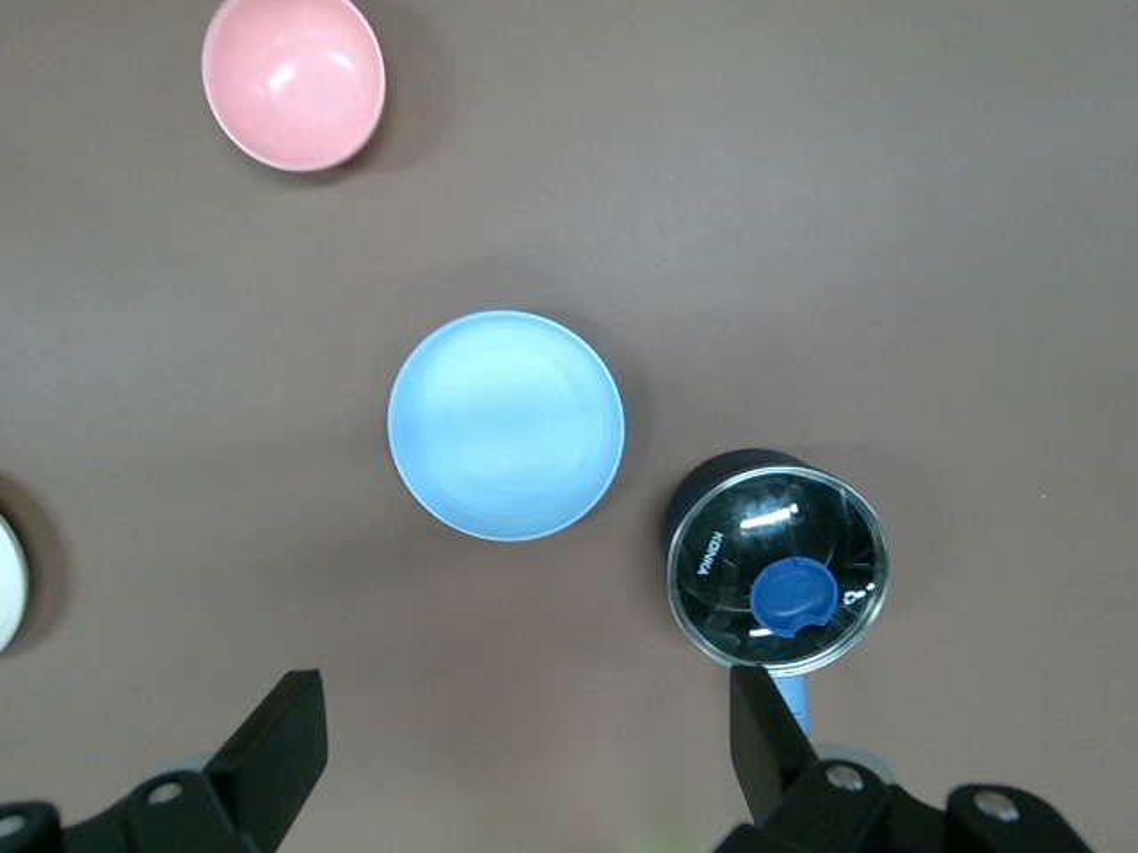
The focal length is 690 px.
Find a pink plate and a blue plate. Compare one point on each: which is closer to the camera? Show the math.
Pink plate: pixel (294, 79), depth ~ 54.1 cm
Blue plate: pixel (504, 407), depth ~ 59.6 cm
Compare the depths: 54.1 < 59.6
Closer to the camera: pink plate
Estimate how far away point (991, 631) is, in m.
0.618
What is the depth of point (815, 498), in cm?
53.5
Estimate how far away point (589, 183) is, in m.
0.567
